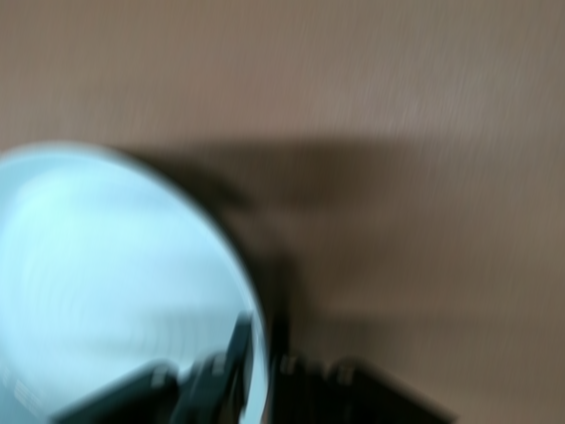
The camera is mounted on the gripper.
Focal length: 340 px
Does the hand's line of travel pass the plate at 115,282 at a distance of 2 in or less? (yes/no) No
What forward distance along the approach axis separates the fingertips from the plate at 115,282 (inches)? 0.6
